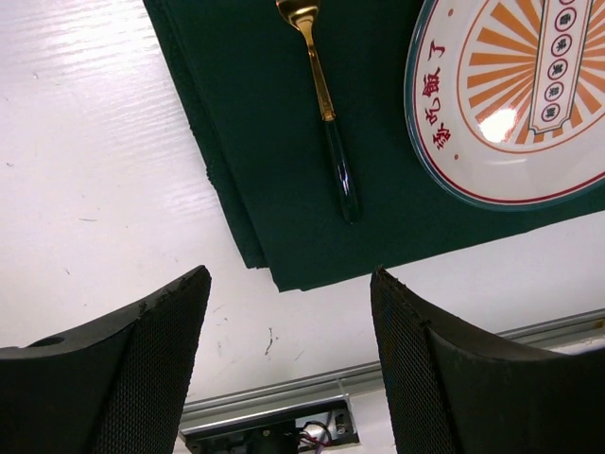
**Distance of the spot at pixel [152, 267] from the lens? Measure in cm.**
around 29.7 cm

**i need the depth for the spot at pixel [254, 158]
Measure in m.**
around 0.244 m

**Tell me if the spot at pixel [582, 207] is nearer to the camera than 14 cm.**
no

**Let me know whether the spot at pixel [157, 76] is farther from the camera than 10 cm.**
yes

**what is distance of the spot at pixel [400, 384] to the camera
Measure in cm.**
around 10.1 cm

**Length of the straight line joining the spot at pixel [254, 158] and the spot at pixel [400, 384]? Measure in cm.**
around 17.9 cm

